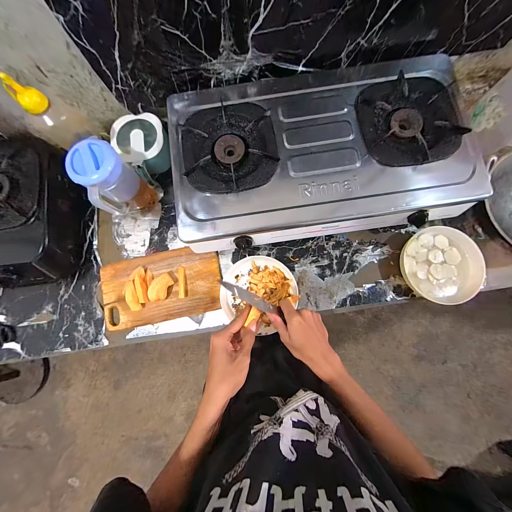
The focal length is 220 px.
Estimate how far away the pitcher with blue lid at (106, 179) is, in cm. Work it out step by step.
Edge pixels: (79, 141), (147, 209)
True span ≈ 23.6 cm
Apparent span = √((147 − 79)² + (209 − 141)²) = 96 px
Depth = focal length × true span ÷ apparent span = 220 × 23.6 ÷ 96 = 54.1 cm
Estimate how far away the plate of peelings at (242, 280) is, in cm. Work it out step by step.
Edge pixels: (258, 255), (258, 335)
True span ≈ 20.4 cm
Apparent span = 335 − 255 = 80 px
Depth = focal length × true span ÷ apparent span = 220 × 20.4 ÷ 80 = 56.1 cm
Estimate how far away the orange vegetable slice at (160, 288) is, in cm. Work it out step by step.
Edge pixels: (167, 272), (151, 301)
True span ≈ 8.4 cm
Apparent span = √((167 − 151)² + (301 − 272)²) = 33 px
Depth = focal length × true span ÷ apparent span = 220 × 8.4 ÷ 33 = 56.0 cm
